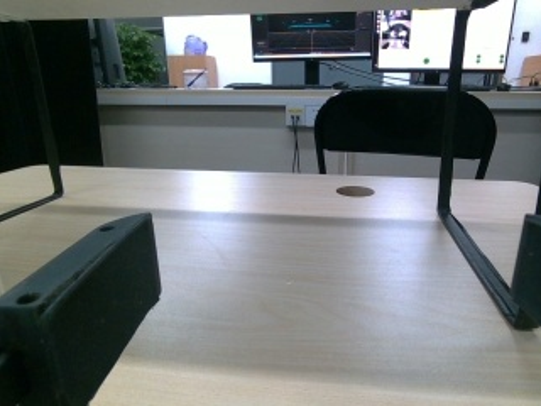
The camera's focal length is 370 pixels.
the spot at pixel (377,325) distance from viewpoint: 21.3 centimetres.
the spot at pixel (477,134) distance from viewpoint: 81.2 centimetres.
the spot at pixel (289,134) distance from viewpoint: 157.0 centimetres.
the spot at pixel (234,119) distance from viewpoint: 160.4 centimetres.
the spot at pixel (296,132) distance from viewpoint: 156.0 centimetres.
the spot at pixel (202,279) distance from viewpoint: 27.2 centimetres.
